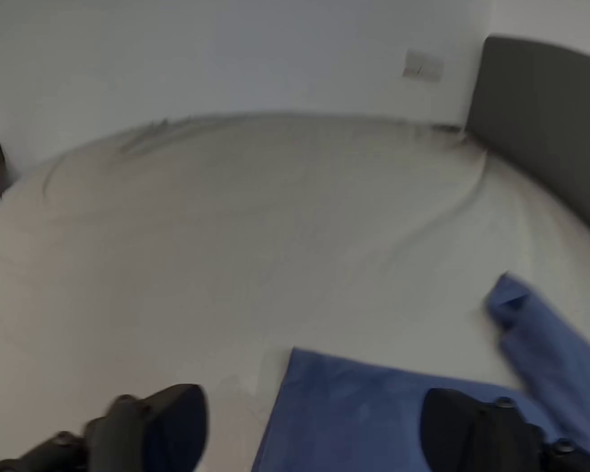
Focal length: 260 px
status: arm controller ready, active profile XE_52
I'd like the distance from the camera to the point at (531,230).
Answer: 0.334 m
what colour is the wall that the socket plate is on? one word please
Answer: white
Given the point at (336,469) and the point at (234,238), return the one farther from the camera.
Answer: The point at (234,238)
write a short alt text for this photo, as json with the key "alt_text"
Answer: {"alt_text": "a gripper above blue fabric lying on a pale sheet-covered surface, with a white wall behind"}
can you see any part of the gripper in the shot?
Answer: yes, at the bottom edge
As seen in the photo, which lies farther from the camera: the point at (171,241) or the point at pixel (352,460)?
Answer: The point at (171,241)
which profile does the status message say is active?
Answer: the active profile is XE_52.
